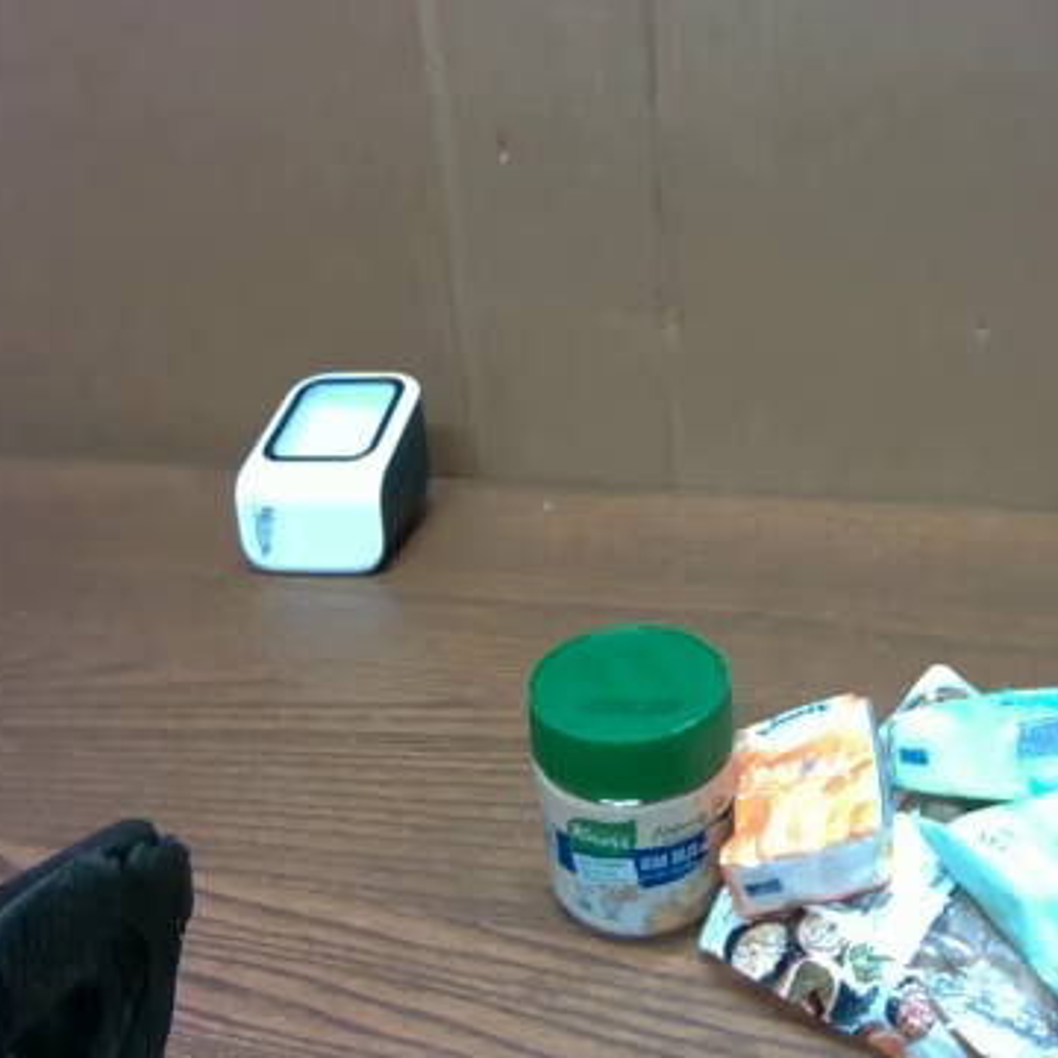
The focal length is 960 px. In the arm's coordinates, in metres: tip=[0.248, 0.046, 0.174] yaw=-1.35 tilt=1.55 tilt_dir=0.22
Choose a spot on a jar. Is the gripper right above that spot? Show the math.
Jar: pixel (630, 689)
Where the gripper would land: below the picture
Offset right in the picture ≈ -0.019 m
Offset up in the picture ≈ 0.179 m
Picture right, in the arm's axes = (cos(yaw), sin(yaw)) = (cos(-1.35), sin(-1.35)) = (0.219, -0.976)
Picture up, in the arm's axes = (-sin(yaw), cos(yaw)) = (0.976, 0.219)
Move = offset right × picture right + offset up × picture up = -0.019 × (0.219, -0.976) + 0.179 × (0.976, 0.219) = (0.171, 0.058) m
Goal = tip + move = (0.248, 0.046) + (0.171, 0.058) = (0.419, 0.104) m
Length of the move = √(0.171² + 0.058²) = 0.181 m
Lined up (within 0.02 m)? 0.181 ≥ 0.02, so no
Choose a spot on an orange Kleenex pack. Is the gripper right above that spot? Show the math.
Orange Kleenex pack: pixel (812, 827)
Where the gripper would land: below the picture
Offset right in the picture ≈ 0.035 m
Offset up in the picture ≈ 0.150 m
Picture right, in the arm's axes = (cos(yaw), sin(yaw)) = (cos(-1.35), sin(-1.35)) = (0.219, -0.976)
Picture up, in the arm's axes = (-sin(yaw), cos(yaw)) = (0.976, 0.219)
Move = offset right × picture right + offset up × picture up = 0.035 × (0.219, -0.976) + 0.150 × (0.976, 0.219) = (0.154, -0.001) m
Goal = tip + move = (0.248, 0.046) + (0.154, -0.001) = (0.402, 0.045) m
Length of the move = √(0.154² + (-0.001)²) = 0.154 m
Lined up (within 0.02 m)? 0.154 ≥ 0.02, so no
